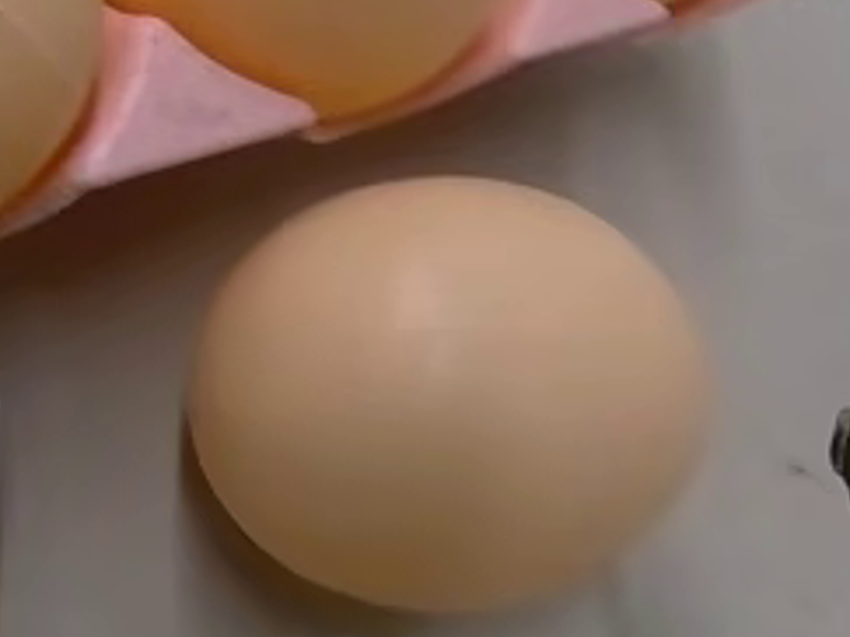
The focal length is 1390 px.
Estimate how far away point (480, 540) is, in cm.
10.7
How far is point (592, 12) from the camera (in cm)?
13.4
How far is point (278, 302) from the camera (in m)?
0.11
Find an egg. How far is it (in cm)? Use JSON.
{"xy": [445, 393], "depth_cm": 10.4}
